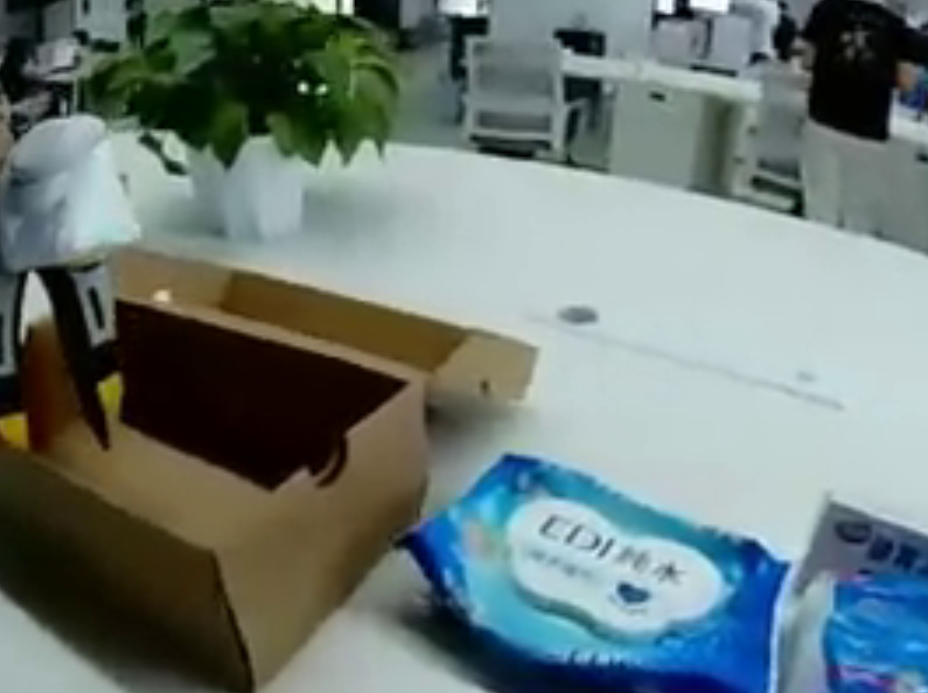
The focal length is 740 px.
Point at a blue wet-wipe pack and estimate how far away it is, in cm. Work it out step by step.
Pixel: (583, 586)
Endpoints: (415, 528), (771, 647)
Apparent size = √((771 - 415)² + (647 - 528)²) = 375 px
Real size ≈ 17.0 cm
Depth = focal length × real size / apparent size = 740 × 17.0 / 375 = 33.5 cm
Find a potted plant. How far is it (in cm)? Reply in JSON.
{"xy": [253, 85], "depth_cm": 71.3}
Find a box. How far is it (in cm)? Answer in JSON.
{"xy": [246, 418], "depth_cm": 44.0}
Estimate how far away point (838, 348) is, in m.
0.67
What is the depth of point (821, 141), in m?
2.57
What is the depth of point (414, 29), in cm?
515.5
